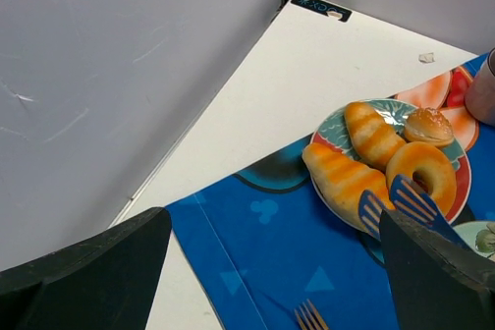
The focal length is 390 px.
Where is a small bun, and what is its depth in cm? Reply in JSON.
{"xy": [429, 126], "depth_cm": 48.6}
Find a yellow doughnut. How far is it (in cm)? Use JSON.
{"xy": [422, 175], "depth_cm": 46.5}
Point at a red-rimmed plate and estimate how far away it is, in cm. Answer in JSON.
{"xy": [463, 170], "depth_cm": 51.1}
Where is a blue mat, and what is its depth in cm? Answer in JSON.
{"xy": [265, 258], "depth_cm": 46.5}
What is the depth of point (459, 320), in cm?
8.0
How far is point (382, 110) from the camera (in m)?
0.56
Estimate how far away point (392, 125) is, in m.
0.55
